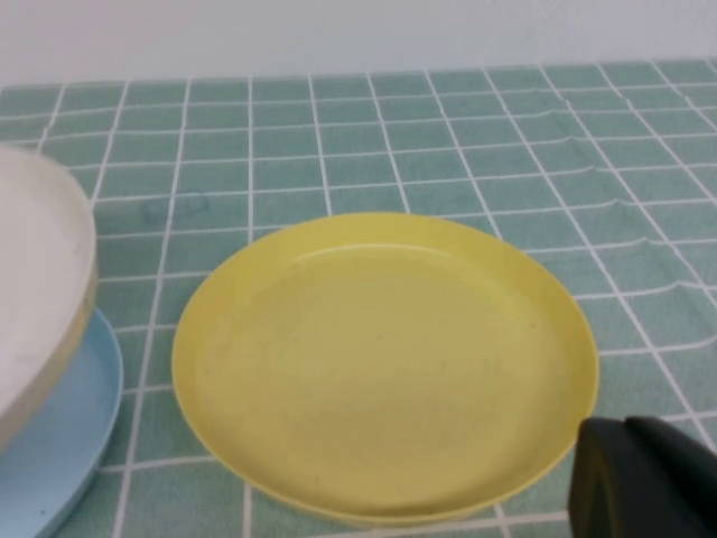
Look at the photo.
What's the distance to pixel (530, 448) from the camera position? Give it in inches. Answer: 11.1 in.
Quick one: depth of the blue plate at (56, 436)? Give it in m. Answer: 0.289 m.
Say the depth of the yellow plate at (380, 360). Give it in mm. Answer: 320 mm.
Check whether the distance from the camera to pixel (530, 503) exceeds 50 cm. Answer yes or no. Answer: No.
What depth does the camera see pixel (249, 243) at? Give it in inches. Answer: 15.0 in.
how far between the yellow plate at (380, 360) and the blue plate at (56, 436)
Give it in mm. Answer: 145 mm.
